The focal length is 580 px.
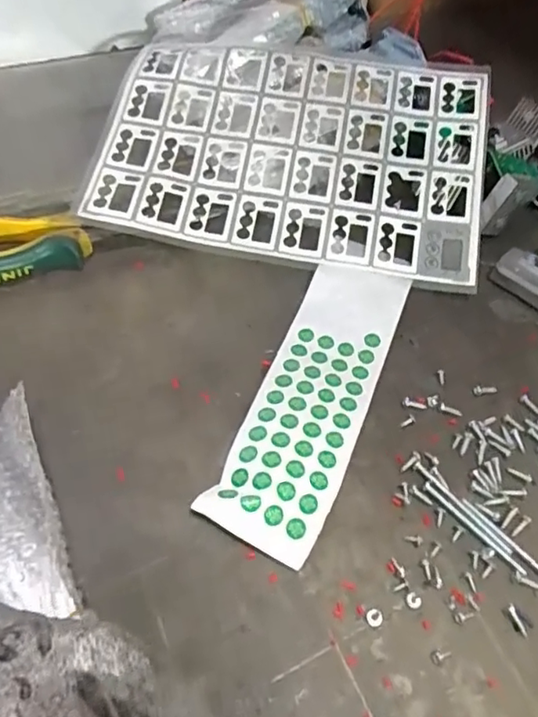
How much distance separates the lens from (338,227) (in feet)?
1.270

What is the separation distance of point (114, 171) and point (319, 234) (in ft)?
0.480

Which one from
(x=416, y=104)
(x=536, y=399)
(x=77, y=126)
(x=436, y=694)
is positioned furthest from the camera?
(x=77, y=126)

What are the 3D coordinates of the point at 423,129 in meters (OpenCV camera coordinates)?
(0.112, -0.166, 0.404)

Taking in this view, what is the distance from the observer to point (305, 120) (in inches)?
15.94

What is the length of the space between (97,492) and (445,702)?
0.186 m

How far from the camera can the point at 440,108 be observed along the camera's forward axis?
0.405 m

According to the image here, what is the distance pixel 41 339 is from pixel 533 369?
11.69 inches

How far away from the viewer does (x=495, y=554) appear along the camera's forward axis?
28.9 cm

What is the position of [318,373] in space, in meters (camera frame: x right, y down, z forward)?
(0.029, 0.008, 0.338)

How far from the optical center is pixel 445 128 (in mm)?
401

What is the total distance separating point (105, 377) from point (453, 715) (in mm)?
236

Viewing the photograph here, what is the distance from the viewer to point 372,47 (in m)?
0.442

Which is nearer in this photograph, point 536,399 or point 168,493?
point 168,493

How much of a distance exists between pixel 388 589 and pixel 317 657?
0.146 ft

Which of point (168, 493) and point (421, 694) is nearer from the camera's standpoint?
point (421, 694)

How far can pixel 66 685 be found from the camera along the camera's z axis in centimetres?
18.0

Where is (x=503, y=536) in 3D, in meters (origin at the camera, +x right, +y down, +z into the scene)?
(0.119, 0.089, 0.294)

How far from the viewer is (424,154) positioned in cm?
39.8

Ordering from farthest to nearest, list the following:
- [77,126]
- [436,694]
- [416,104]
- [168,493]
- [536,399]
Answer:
[77,126] > [416,104] > [536,399] > [168,493] > [436,694]

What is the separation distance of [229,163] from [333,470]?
0.749 feet

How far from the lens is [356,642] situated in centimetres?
26.8

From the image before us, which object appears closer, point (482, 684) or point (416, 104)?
point (482, 684)
